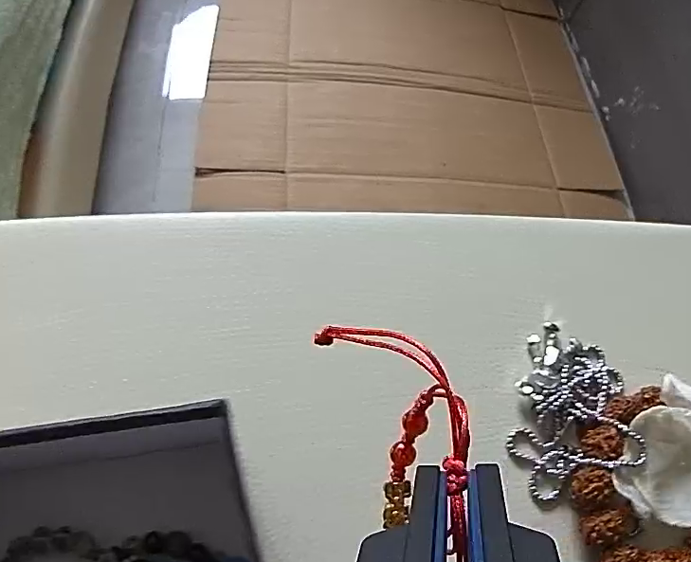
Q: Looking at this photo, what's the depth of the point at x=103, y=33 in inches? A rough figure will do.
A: 23
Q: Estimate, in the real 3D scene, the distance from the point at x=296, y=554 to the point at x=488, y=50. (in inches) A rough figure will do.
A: 38
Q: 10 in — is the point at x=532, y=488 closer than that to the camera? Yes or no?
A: yes
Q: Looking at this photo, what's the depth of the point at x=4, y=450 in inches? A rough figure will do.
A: 6
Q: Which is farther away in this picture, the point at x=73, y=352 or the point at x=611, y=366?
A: point at x=611, y=366
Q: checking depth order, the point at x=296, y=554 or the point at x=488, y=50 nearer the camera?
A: point at x=296, y=554
